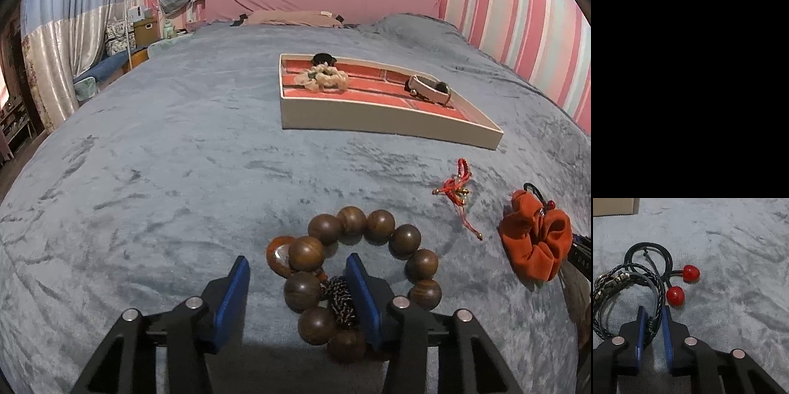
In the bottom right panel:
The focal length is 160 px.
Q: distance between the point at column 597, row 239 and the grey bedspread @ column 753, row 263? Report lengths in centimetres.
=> ~19.4 cm
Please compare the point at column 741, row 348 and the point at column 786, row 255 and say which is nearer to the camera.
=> The point at column 741, row 348
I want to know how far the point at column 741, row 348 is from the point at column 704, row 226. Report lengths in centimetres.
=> ~16.0 cm
